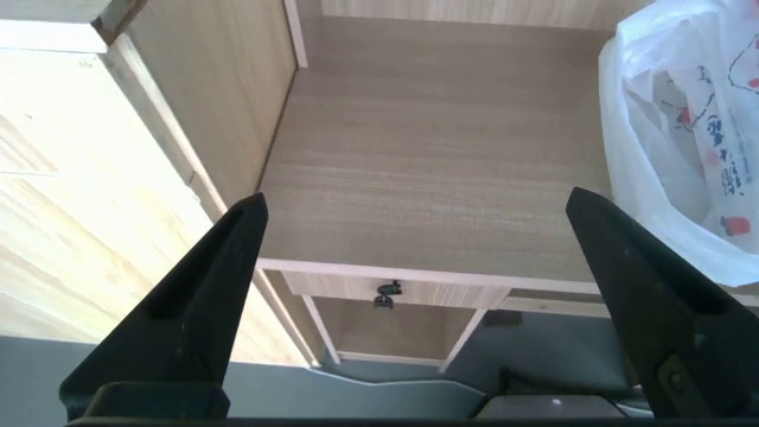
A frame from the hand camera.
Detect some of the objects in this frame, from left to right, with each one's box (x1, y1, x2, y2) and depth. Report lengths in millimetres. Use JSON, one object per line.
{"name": "wooden cabinet", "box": [0, 0, 648, 369], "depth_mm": 495}
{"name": "white plastic bag", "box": [600, 0, 759, 286], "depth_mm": 522}

